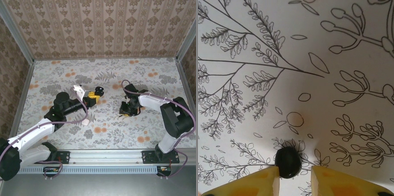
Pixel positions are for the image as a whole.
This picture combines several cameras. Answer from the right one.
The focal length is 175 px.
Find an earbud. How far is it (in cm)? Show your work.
Pixel: (288, 162)
Edges: (282, 147), (294, 176)
Size in pixels = √((294 - 282)² + (176 - 147)²) = 31 px
Physical size ≈ 1.8 cm
Distance = focal length × physical size / size in pixels = 175 × 1.8 / 31 = 10.2 cm
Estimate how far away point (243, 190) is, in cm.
7.1
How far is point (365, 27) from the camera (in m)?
0.06
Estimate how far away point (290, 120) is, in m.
0.09
